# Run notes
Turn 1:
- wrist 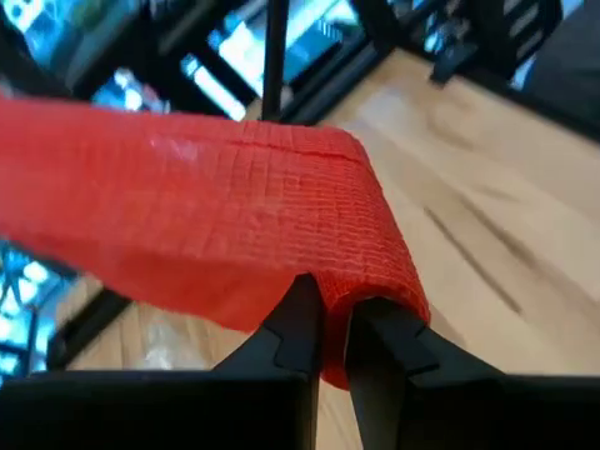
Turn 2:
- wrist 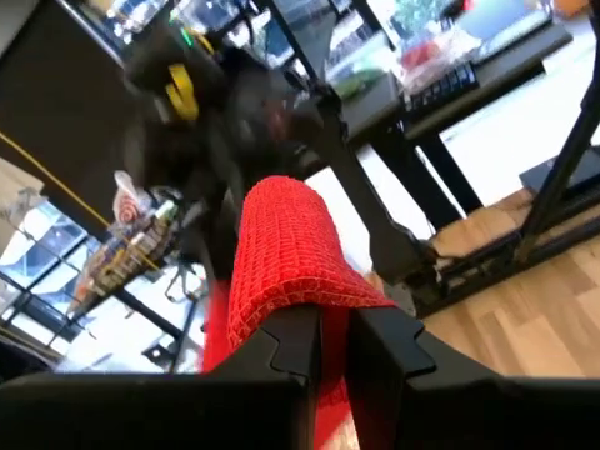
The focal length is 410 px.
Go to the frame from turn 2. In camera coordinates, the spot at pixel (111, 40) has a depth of three hundred fourteen centimetres.
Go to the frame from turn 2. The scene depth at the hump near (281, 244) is ten centimetres.
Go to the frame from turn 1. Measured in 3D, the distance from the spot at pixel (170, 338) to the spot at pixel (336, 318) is forty-nine centimetres.
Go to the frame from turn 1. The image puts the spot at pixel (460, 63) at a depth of forty-seven centimetres.
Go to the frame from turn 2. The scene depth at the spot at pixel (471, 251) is seventy-three centimetres.
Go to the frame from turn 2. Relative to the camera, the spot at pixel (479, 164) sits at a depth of two hundred thirty-one centimetres.
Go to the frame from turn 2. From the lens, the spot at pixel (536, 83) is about eighty-eight centimetres away.
